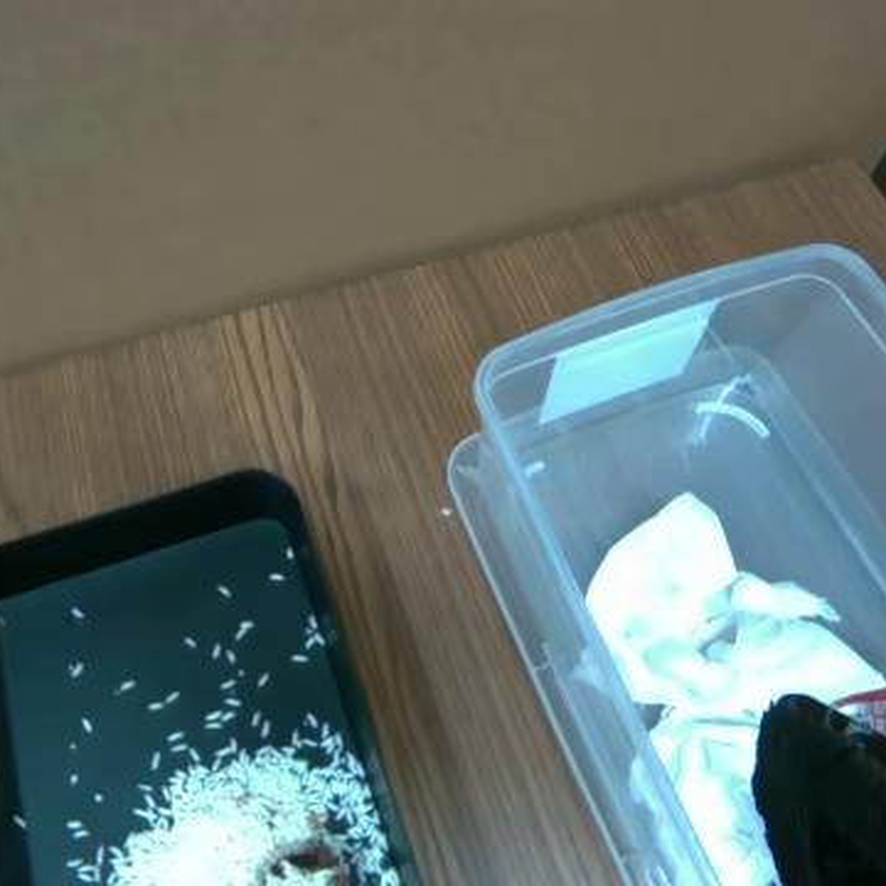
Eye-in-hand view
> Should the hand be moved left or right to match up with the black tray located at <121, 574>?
left
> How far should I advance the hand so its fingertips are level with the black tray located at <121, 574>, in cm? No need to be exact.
26 cm
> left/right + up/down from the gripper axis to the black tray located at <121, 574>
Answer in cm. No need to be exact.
left: 13 cm; down: 16 cm
